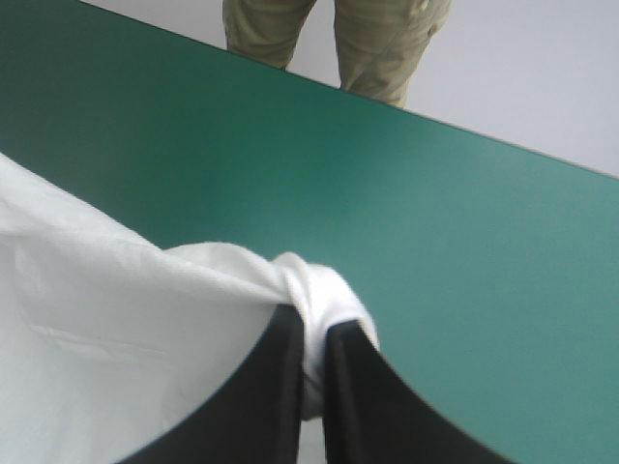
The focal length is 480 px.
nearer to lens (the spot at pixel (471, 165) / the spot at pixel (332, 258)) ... spot at pixel (332, 258)
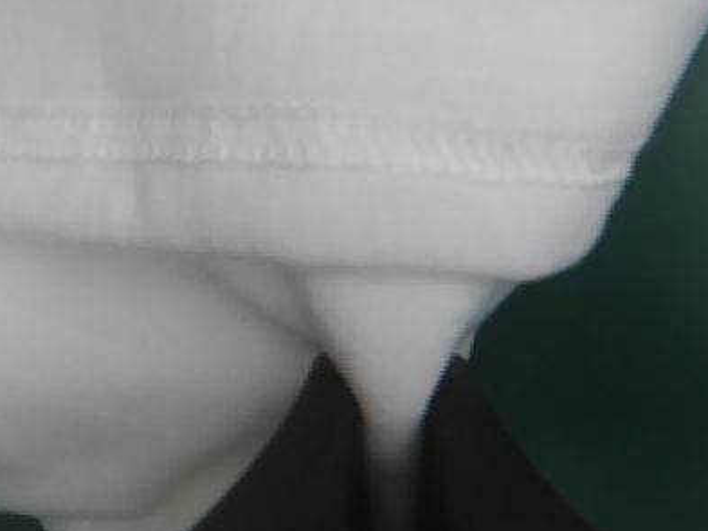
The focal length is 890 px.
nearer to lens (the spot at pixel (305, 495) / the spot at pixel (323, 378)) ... spot at pixel (305, 495)
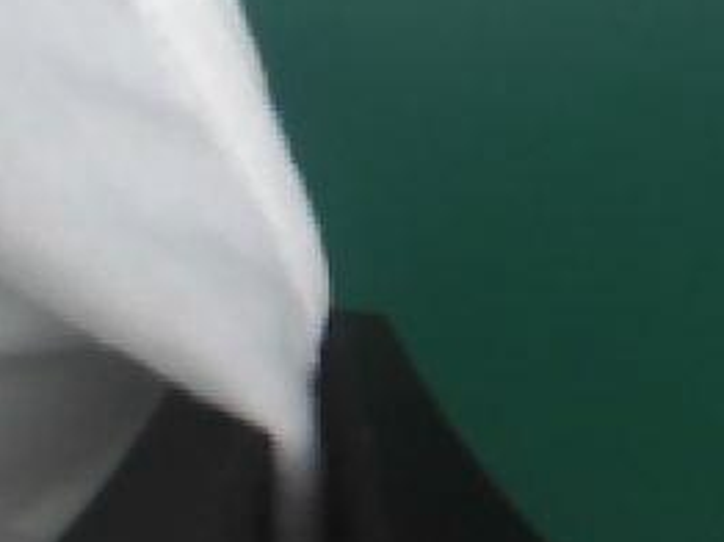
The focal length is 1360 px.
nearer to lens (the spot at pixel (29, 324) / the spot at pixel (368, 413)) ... spot at pixel (368, 413)
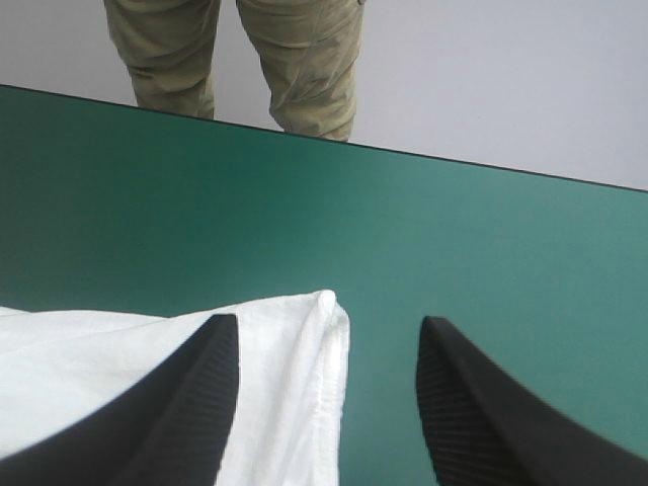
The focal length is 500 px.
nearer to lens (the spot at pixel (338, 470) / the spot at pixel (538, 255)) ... spot at pixel (338, 470)
